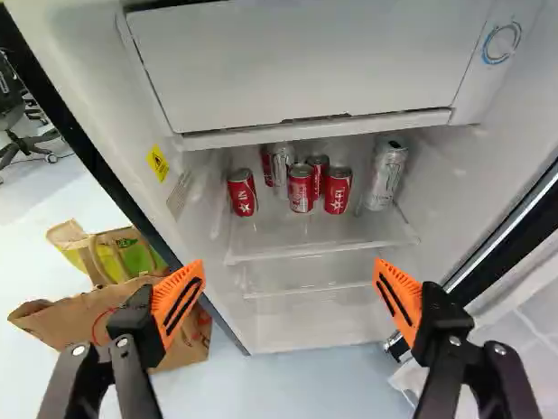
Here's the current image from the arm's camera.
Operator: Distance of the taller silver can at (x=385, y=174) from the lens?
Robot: Roughly 0.419 m.
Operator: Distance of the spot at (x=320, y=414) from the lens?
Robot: Roughly 0.515 m.
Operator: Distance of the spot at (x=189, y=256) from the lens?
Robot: Roughly 0.286 m.
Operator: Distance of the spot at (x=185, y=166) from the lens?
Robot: Roughly 0.299 m.
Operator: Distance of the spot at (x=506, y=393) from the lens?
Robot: Roughly 0.075 m.
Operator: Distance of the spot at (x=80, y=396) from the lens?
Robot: Roughly 0.086 m.
